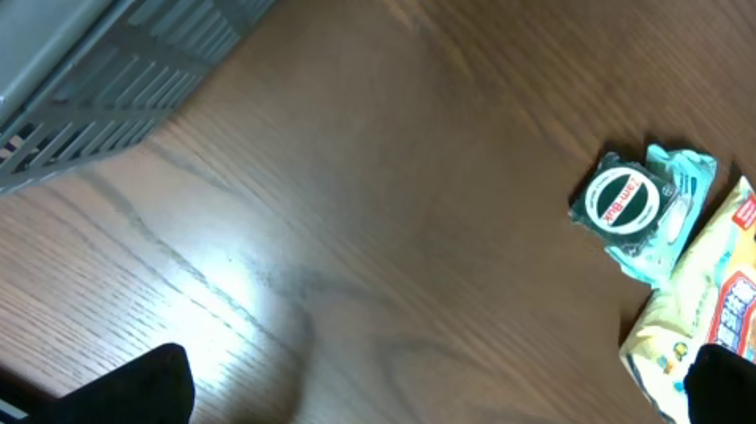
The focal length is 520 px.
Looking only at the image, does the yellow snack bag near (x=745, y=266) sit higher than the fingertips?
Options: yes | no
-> yes
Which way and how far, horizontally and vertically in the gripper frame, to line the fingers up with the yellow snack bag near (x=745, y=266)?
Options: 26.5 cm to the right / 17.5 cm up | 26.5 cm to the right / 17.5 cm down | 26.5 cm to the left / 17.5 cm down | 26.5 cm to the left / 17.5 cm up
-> 26.5 cm to the right / 17.5 cm down
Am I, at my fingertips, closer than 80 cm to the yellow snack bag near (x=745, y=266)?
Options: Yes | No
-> Yes
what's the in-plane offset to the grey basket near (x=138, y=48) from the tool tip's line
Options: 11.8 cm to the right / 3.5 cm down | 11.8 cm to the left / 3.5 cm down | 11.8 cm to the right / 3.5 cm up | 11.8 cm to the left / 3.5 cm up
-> 11.8 cm to the left / 3.5 cm up
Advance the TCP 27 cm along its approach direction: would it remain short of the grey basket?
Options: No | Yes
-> No
